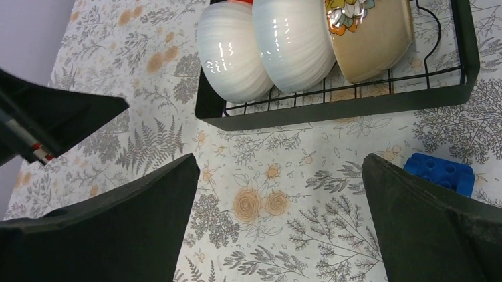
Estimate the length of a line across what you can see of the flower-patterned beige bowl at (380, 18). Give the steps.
Physical size ≈ 6.8 cm
Edges: (328, 27), (410, 13)
Size in pixels = √((410 − 328)² + (27 − 13)²) = 83 px
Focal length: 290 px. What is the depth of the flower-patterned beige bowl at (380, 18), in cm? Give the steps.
Distance = focal length × physical size / size in pixels = 290 × 6.8 / 83 = 23.8 cm
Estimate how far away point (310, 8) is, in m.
0.260
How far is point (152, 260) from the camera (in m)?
0.098
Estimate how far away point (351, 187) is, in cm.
31.0
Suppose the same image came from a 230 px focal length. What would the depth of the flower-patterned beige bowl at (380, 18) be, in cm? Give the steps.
Distance = focal length × physical size / size in pixels = 230 × 6.8 / 83 = 18.8 cm
